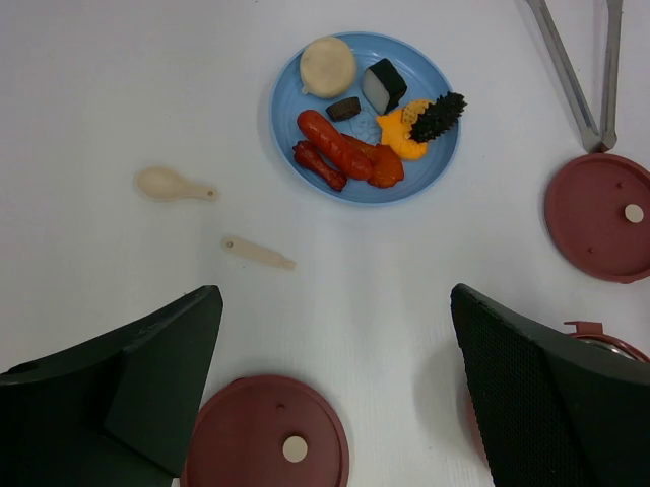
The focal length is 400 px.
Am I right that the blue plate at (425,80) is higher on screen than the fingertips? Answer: yes
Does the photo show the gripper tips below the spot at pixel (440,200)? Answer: yes
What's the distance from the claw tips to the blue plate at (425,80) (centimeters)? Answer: ~36.7 cm
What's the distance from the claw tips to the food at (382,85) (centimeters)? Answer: ~30.8 cm
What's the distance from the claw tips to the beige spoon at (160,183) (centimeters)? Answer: ~29.7 cm
